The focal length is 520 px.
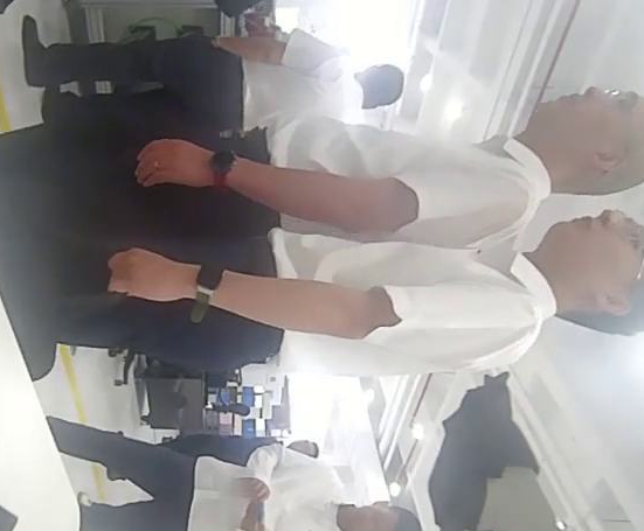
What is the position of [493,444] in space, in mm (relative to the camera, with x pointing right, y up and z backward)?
(33, -37, -109)

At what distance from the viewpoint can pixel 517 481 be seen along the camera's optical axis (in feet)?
0.34

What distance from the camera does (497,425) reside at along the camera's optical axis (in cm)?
11.3

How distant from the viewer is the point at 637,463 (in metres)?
4.37

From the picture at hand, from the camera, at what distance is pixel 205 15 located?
3.10 meters

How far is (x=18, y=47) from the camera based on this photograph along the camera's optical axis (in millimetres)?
2242

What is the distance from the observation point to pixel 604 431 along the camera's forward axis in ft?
15.21

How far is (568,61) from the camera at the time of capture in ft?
16.51

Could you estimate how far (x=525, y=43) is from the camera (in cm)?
523.5

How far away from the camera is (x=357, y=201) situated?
1008 mm
